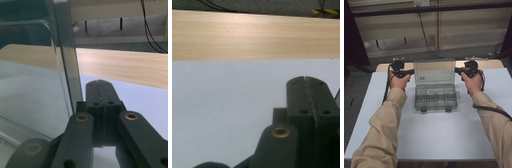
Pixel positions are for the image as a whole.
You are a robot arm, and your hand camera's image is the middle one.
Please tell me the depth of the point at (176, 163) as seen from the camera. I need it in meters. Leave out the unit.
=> 0.173
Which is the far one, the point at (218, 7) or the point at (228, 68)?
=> point at (218, 7)
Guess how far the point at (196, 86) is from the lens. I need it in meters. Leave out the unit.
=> 0.214
